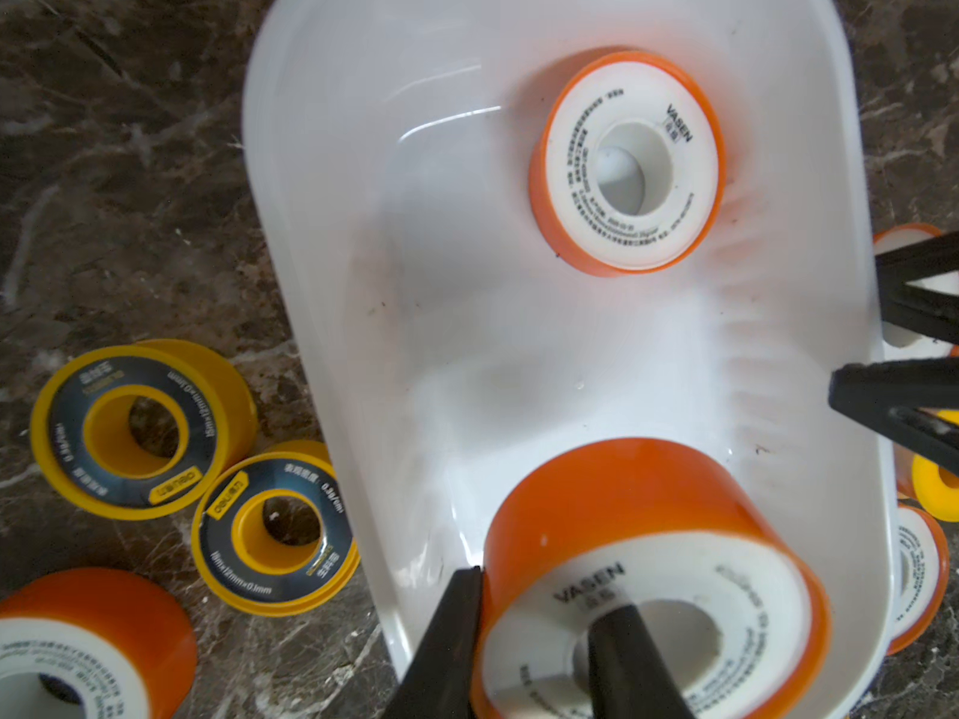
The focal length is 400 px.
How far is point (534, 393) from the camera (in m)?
0.171
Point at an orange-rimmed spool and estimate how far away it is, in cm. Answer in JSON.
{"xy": [97, 633], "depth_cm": 12.8}
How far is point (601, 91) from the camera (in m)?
0.141
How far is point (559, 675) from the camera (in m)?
0.079
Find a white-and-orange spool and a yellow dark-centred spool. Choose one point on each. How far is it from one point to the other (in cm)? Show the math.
White-and-orange spool: pixel (629, 522), depth ≈ 6.9 cm
Yellow dark-centred spool: pixel (125, 483), depth ≈ 13.1 cm
Offset in the image plane ≈ 15.0 cm
Depth offset = 13.1 − 6.9 = 6.2 cm
Straight-line distance = √(offset in the image plane² + depth offset²) = √(15.0² + 6.2²) = 16.2 cm
